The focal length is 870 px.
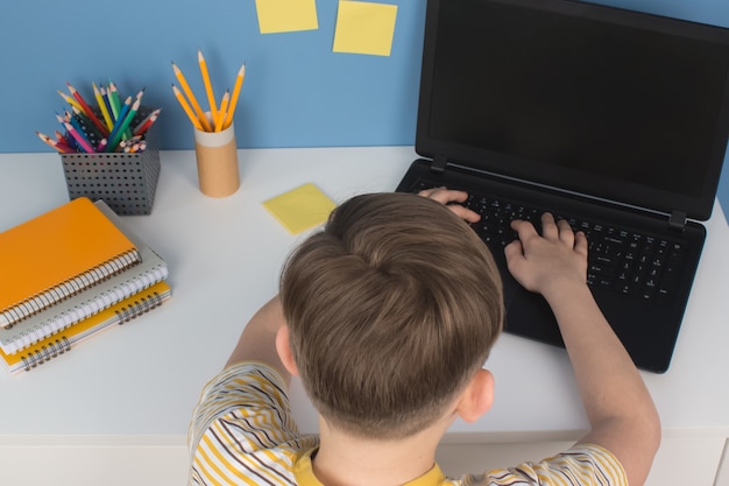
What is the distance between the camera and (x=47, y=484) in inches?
41.3

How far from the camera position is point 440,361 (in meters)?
0.69

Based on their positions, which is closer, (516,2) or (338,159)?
(516,2)

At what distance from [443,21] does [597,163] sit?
0.29 metres

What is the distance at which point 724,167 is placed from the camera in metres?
1.40

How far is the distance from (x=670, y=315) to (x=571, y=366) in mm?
146

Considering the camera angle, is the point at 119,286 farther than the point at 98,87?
No

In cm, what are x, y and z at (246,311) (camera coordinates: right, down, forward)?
(-15, 9, 108)

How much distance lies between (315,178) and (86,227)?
0.35 metres

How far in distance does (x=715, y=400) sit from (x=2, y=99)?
41.3 inches

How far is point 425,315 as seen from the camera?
669 mm

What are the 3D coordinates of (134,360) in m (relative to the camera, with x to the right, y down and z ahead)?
(-0.27, 0.14, 1.02)

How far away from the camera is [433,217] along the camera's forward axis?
741 millimetres

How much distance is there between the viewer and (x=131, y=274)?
3.52 feet

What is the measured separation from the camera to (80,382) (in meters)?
0.99

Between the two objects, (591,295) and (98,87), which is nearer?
(591,295)

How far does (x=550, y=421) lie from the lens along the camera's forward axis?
974 mm

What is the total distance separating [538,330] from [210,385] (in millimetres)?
397

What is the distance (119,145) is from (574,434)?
704 millimetres

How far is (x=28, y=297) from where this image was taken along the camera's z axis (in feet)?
3.34

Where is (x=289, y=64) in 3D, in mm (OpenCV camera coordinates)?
(-111, -262, 1280)
